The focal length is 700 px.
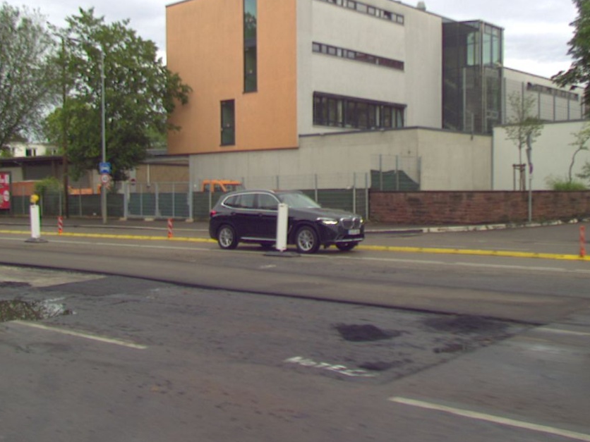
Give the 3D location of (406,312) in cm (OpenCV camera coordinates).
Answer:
(151, 121, 967)

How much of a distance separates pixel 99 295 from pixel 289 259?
5.79m

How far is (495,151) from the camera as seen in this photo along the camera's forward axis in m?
41.1

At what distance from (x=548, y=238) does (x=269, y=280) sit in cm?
1552

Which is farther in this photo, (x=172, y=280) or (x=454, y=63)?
(x=454, y=63)

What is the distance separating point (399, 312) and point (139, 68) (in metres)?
39.2

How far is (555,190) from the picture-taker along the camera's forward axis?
31462 millimetres

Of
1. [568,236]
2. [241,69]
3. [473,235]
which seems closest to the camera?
[568,236]

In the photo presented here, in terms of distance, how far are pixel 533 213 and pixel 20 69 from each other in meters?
46.4

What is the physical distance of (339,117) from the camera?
144 feet

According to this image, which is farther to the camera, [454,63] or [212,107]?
[454,63]

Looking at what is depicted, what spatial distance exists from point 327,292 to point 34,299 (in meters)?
4.90

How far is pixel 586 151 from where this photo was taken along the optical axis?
37.7m

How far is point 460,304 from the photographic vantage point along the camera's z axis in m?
10.00

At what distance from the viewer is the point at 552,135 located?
38869 millimetres

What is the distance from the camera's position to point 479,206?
29.2 metres

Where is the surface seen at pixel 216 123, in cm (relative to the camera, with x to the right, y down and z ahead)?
(-509, -616, 4516)

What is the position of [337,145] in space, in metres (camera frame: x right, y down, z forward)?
(2.32, -4.04, 38.74)

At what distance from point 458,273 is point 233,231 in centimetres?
791

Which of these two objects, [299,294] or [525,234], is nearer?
[299,294]

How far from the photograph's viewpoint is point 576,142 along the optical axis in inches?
1495

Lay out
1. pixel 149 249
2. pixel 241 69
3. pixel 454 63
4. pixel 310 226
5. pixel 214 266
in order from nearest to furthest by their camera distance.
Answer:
pixel 214 266 → pixel 310 226 → pixel 149 249 → pixel 241 69 → pixel 454 63

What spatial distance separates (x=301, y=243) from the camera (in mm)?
18243
